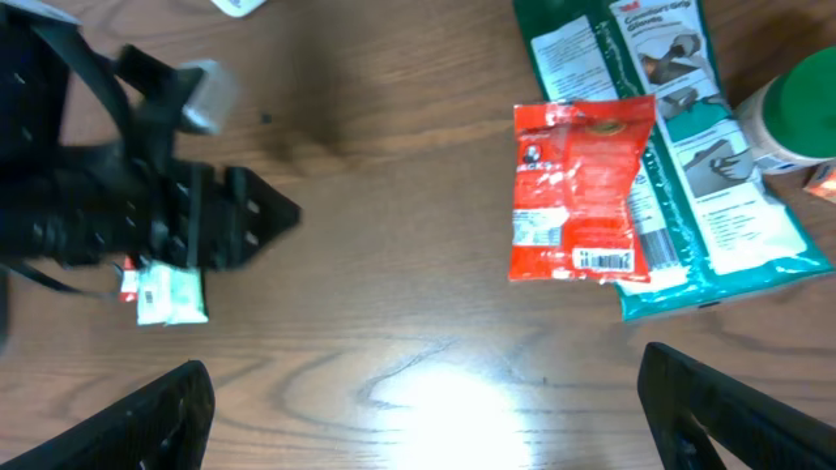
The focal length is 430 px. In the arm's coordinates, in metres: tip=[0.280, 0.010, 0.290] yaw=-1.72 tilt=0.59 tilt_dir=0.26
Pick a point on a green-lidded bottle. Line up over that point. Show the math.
Green-lidded bottle: at (788, 112)
Going straight down, the gripper lands at: (500, 306)
Gap right in the picture ≈ 0.185 m
Gap up in the picture ≈ 0.129 m
Picture right, in the arm's axes = (cos(yaw), sin(yaw)) = (cos(-1.72), sin(-1.72)) = (-0.149, -0.989)
Picture up, in the arm's axes = (-sin(yaw), cos(yaw)) = (0.989, -0.149)
Move = gap right × picture right + gap up × picture up = 0.185 × (-0.149, -0.989) + 0.129 × (0.989, -0.149) = (0.100, -0.202) m
Goal = tip + move = (0.280, 0.010) + (0.100, -0.202) = (0.380, -0.192) m
Distance to move = √(0.100² + (-0.202)²) = 0.225 m
Lined up already (within 0.02 m)? 0.225 ≥ 0.02, so no
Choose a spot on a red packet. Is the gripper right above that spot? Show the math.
Red packet: at (581, 139)
Going straight down, the gripper lands at: (500, 306)
Gap right in the picture ≈ 0.068 m
Gap up in the picture ≈ 0.137 m
Picture right, in the arm's axes = (cos(yaw), sin(yaw)) = (cos(-1.72), sin(-1.72)) = (-0.149, -0.989)
Picture up, in the arm's axes = (-sin(yaw), cos(yaw)) = (0.989, -0.149)
Move = gap right × picture right + gap up × picture up = 0.068 × (-0.149, -0.989) + 0.137 × (0.989, -0.149) = (0.125, -0.088) m
Goal = tip + move = (0.280, 0.010) + (0.125, -0.088) = (0.405, -0.078) m
Distance to move = √(0.125² + (-0.088)²) = 0.153 m
Lined up (within 0.02 m)? 0.153 ≥ 0.02, so no
